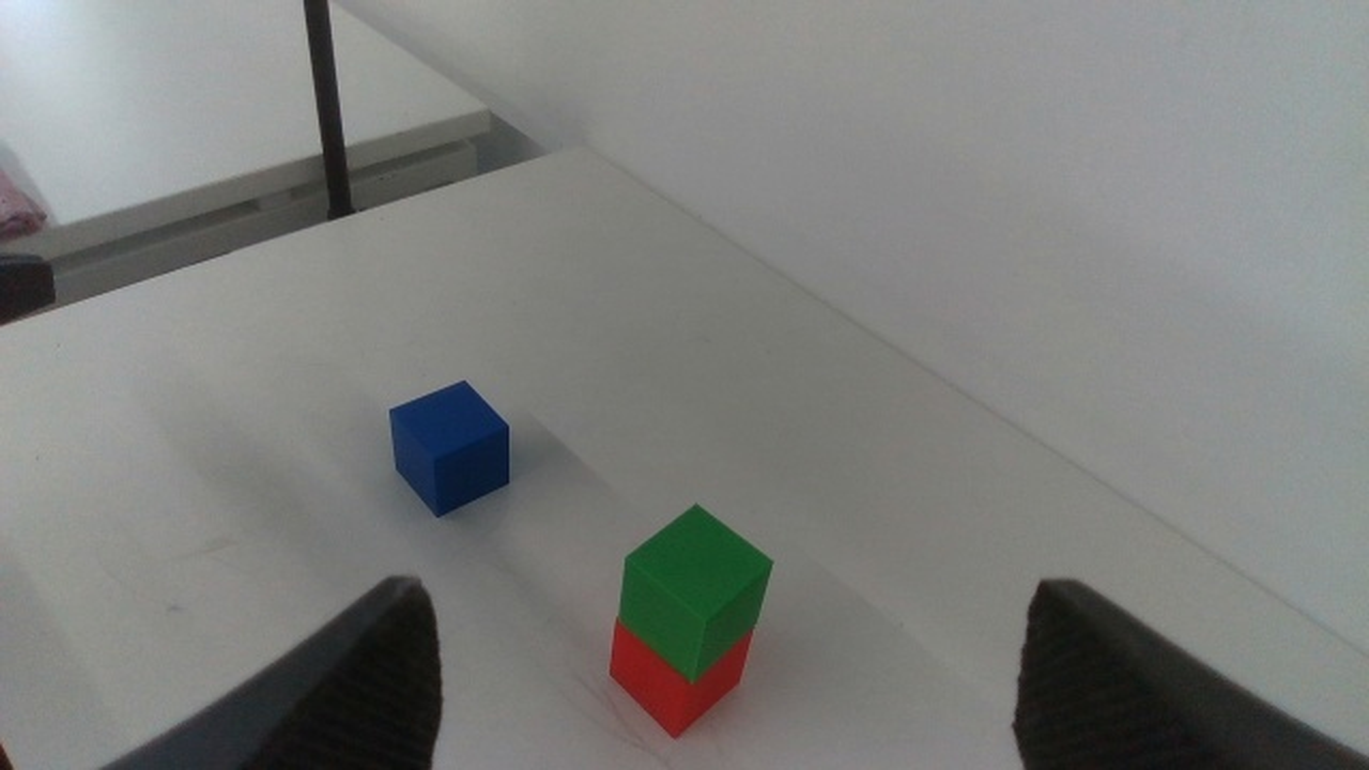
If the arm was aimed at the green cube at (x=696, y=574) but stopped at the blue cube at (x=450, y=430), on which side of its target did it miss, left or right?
left

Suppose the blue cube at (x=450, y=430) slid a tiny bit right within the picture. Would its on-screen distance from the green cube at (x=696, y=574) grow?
no

